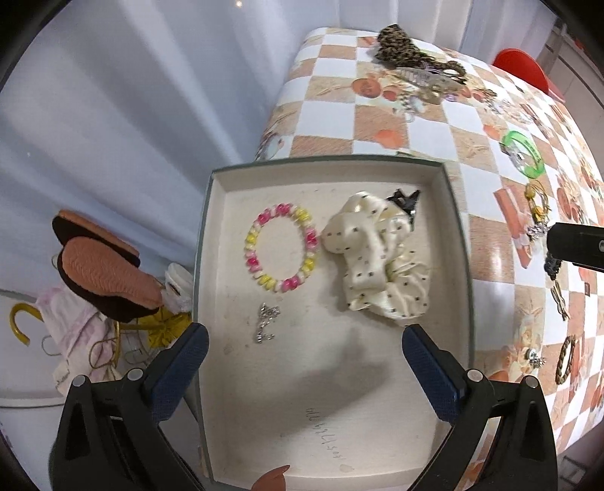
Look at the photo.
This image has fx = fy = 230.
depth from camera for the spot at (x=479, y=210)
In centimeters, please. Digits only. 19.1
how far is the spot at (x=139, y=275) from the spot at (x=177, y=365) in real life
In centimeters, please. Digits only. 38.5
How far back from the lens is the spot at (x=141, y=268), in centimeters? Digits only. 52.5
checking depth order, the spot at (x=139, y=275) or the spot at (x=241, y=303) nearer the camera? spot at (x=241, y=303)
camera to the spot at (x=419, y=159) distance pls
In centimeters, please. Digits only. 17.1
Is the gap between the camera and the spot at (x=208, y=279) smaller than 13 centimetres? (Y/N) N
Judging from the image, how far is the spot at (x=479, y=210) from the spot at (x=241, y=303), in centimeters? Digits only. 25.3
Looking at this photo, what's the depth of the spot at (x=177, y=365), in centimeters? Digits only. 7.5
